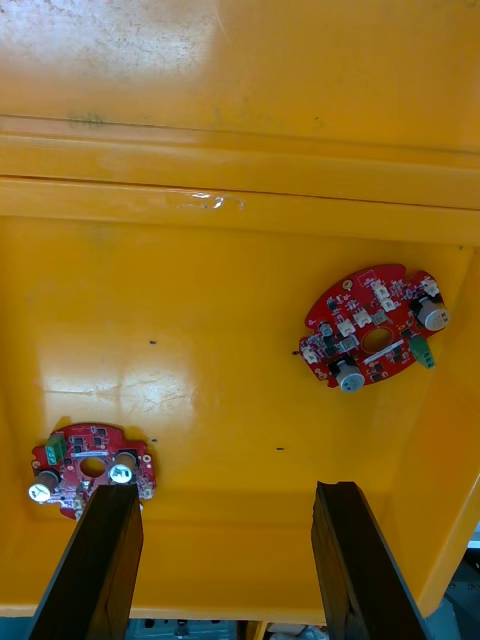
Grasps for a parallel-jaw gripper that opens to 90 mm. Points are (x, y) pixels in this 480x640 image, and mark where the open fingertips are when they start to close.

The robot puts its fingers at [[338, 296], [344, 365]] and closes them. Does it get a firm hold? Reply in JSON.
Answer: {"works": false, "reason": "too_narrow"}

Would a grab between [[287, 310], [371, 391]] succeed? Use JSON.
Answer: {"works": true}

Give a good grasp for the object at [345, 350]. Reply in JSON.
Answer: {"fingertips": [[294, 312], [439, 281]]}

